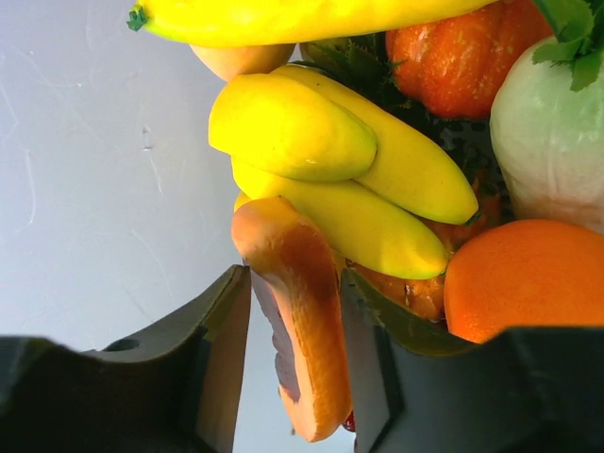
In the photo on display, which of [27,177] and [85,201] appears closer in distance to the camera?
[27,177]

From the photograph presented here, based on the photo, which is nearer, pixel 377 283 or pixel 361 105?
pixel 361 105

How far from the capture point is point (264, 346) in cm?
44.5

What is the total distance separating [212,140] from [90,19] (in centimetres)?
15.9

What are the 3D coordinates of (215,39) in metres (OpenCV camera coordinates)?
(-0.037, -0.081, 0.157)

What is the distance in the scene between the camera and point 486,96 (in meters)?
0.156

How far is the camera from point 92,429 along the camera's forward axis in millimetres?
39

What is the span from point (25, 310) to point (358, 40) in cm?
32.4

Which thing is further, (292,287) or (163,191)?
(163,191)

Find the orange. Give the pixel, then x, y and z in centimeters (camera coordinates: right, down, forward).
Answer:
[528,274], at (8.0, 1.6, 13.0)

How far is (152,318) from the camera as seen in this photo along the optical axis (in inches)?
14.20

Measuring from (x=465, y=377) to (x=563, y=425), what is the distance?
0.013 m

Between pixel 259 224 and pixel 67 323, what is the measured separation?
0.280 metres

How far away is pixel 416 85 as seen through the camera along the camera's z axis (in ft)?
0.555

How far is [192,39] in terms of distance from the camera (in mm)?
158

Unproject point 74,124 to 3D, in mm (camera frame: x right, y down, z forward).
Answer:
(-177, -81, 284)

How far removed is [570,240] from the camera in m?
0.131

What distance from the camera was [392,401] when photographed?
0.207ft
